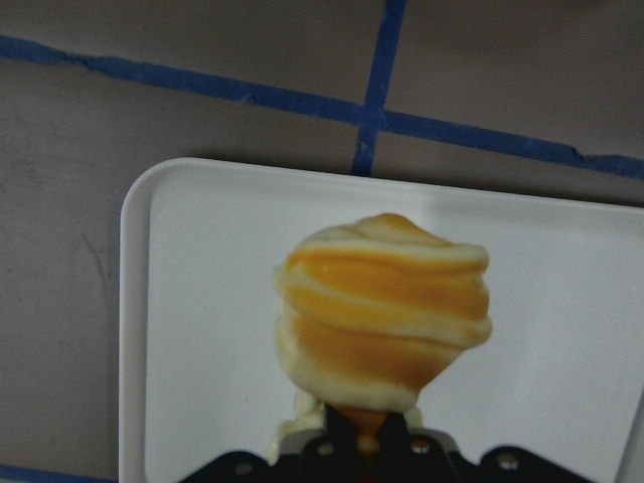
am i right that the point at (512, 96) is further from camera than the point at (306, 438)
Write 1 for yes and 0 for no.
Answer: 1
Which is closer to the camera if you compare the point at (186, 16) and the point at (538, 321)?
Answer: point at (186, 16)
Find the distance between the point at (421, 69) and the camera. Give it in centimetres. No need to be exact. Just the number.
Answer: 22
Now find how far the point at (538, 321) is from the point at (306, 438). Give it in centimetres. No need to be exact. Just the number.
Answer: 18
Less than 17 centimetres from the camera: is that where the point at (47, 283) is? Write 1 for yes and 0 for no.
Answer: 0
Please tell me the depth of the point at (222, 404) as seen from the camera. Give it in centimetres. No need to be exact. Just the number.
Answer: 26
